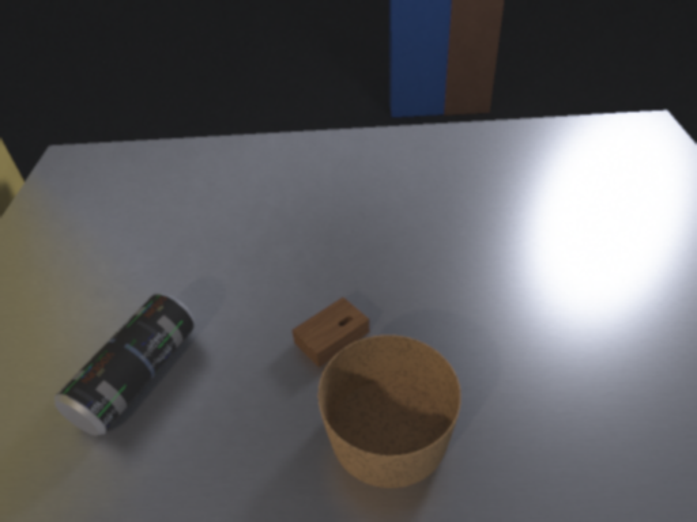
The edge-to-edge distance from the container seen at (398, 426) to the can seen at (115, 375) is 16.1 cm.
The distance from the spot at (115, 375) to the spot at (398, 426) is 24.8 cm.
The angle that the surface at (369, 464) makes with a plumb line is 5°.
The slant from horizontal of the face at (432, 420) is 0°.
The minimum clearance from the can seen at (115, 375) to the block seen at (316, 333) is 9.7 cm.
